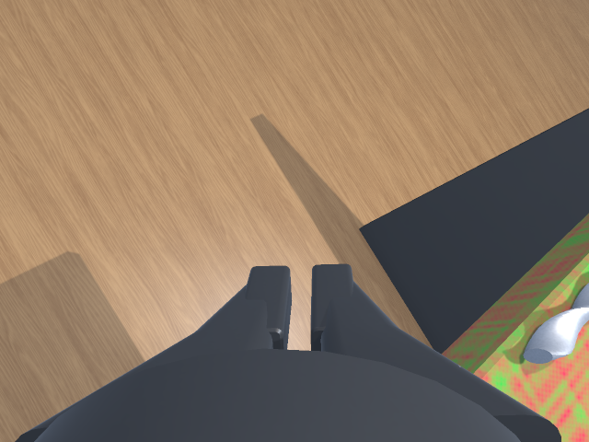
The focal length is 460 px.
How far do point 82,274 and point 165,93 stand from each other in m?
0.443

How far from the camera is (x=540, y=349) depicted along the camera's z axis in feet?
0.450

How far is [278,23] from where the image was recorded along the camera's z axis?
1235mm

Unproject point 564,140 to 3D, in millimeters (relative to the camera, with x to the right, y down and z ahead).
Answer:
(380, -113, 618)

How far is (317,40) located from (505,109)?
0.681 metres

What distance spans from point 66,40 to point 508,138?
4.146 feet

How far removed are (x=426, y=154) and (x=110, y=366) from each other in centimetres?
96.0

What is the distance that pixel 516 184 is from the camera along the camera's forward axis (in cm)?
71.5

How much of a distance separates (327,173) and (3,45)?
74.6 cm

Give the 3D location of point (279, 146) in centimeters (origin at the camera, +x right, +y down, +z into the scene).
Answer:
(-3.6, -18.4, 113.8)

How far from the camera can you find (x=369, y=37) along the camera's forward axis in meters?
1.338

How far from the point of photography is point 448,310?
1014 mm

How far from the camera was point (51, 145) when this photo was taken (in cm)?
95.7

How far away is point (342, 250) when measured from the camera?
112.3 cm

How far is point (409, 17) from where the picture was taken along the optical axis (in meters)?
1.420

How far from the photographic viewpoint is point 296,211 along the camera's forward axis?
1108 millimetres

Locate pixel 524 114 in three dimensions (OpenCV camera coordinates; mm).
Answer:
(777, -359, 1495)

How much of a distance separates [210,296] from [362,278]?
14.69 inches
